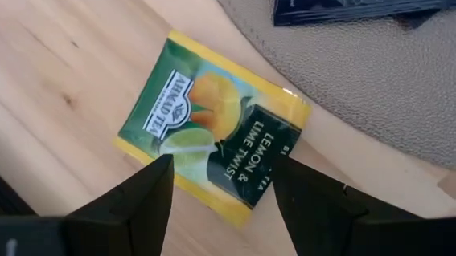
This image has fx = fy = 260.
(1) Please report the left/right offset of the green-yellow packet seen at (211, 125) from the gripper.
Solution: Left: 0.5 centimetres
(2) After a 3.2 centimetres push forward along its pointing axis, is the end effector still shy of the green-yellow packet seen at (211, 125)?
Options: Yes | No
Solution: No
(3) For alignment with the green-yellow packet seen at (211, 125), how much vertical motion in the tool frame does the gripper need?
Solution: Up: 1.2 centimetres
